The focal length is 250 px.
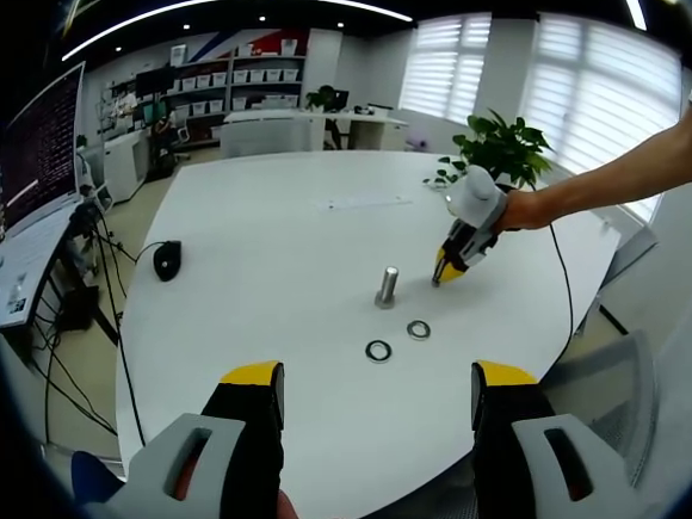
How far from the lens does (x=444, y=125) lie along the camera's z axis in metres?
2.87

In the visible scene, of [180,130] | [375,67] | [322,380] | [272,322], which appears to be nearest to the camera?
[322,380]

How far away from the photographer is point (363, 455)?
8.18 inches

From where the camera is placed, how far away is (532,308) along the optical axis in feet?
1.31

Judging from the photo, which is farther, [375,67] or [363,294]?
[375,67]

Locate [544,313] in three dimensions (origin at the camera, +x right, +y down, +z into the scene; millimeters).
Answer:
(398, 113, 388)

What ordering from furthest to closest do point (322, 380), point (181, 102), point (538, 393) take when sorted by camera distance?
1. point (181, 102)
2. point (322, 380)
3. point (538, 393)

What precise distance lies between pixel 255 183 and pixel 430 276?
23.50 inches

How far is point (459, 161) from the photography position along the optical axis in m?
0.83

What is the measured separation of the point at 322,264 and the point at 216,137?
4402mm

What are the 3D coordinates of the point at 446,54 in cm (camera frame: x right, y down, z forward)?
(132.5, -289.6, 247.0)

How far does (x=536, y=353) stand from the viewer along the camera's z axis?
1.020 ft

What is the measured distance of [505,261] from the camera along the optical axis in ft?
1.72

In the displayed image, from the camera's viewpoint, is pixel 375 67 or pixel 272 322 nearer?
pixel 272 322

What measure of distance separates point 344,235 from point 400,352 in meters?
0.29

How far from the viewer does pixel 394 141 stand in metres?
2.82

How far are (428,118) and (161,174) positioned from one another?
12.408 ft

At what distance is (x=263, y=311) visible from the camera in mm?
355

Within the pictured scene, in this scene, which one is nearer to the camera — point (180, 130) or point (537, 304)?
point (537, 304)

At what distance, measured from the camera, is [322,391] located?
26.8 centimetres

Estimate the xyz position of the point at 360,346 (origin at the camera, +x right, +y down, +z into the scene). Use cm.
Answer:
(1.9, 11.7, 32.5)

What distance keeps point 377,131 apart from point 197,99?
314.9cm

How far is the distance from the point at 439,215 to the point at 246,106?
4.33 metres
